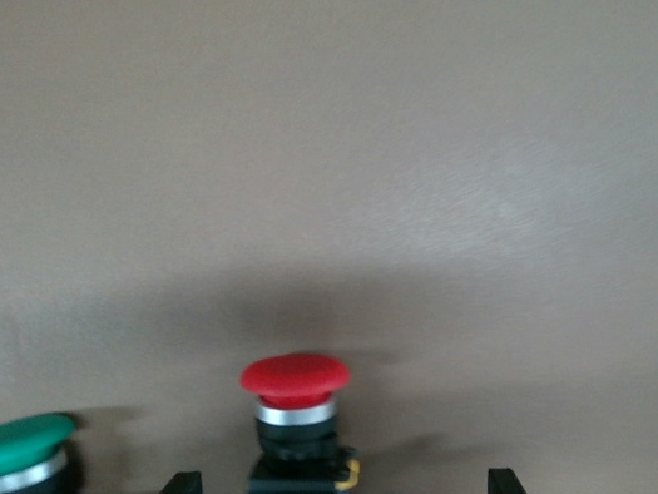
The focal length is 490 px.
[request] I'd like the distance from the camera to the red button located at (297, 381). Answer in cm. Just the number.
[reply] 17.5
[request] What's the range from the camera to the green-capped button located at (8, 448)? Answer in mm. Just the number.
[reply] 178
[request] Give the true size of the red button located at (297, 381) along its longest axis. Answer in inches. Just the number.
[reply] 1.6
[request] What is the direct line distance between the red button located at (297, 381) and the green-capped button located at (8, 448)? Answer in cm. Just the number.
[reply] 11.1
